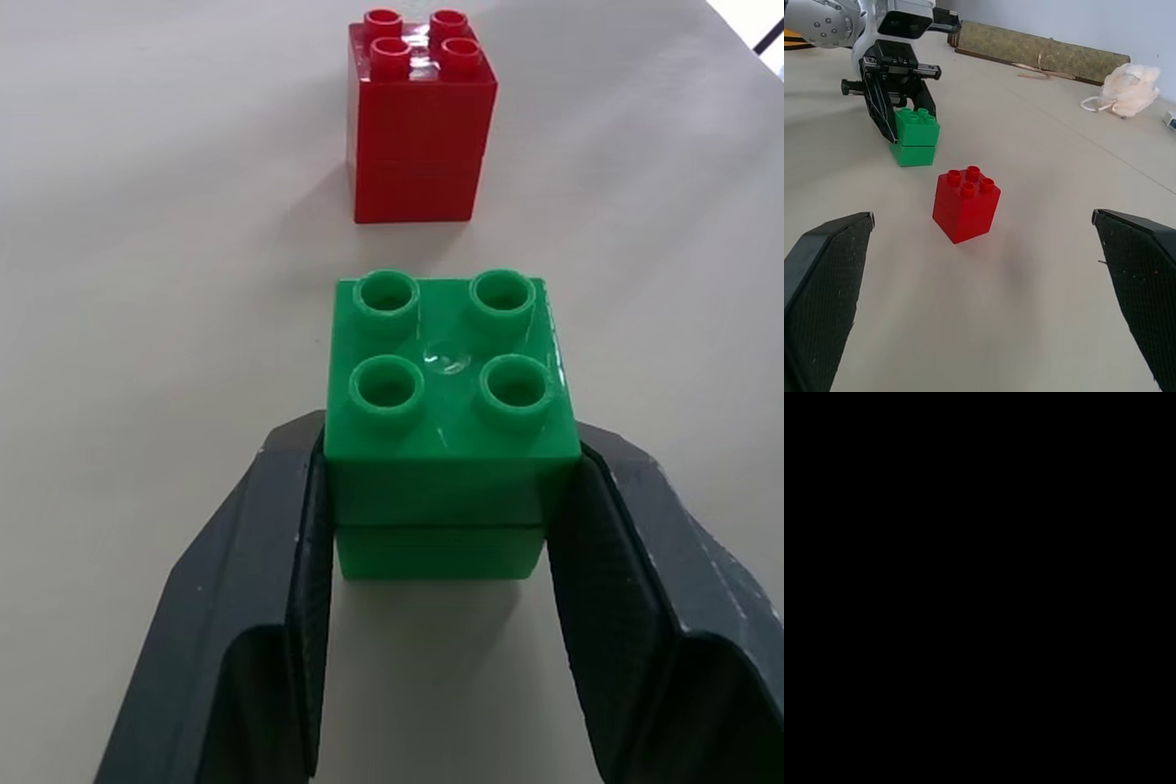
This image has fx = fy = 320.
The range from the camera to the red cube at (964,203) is 0.198 meters.
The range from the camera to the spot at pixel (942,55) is 0.631 meters.
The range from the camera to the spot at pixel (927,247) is 0.208 meters.
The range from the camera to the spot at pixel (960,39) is 0.677 meters.
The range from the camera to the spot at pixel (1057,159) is 0.353 meters.
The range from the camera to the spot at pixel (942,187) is 0.213 meters.
